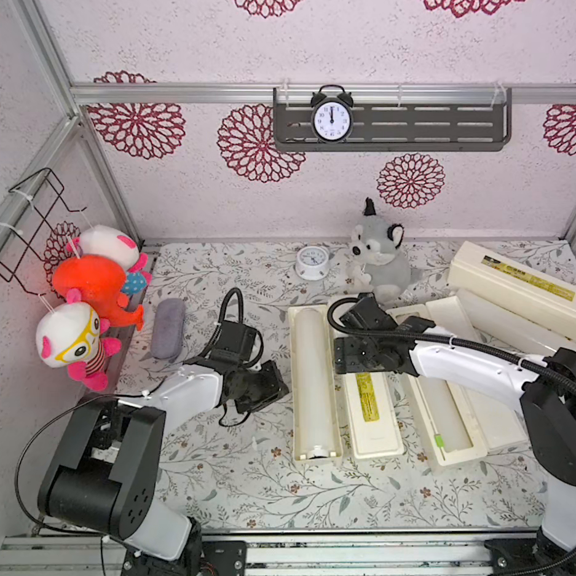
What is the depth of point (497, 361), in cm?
55.4
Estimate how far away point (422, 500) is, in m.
0.828
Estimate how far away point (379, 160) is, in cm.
110.7
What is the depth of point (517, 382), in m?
0.518
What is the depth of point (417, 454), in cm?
87.7
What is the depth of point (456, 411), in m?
0.856
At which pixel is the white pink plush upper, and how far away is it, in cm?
(107, 241), 96.0 cm
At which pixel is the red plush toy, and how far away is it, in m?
(99, 283), 0.899 m
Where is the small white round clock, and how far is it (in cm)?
(311, 261), 114.7 cm
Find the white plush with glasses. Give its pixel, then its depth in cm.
(71, 337), 81.6 cm
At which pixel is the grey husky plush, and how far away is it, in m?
(377, 246), 0.974 m
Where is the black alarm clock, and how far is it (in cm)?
(332, 117), 91.7 cm
